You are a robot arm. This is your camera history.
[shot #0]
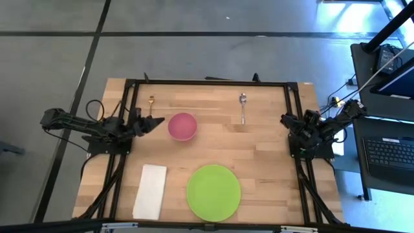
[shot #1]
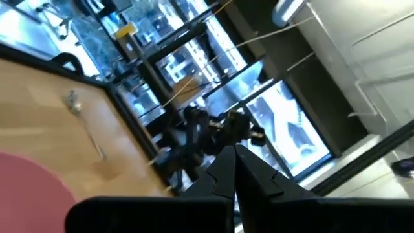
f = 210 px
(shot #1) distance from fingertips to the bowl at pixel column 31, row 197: 23.6 centimeters
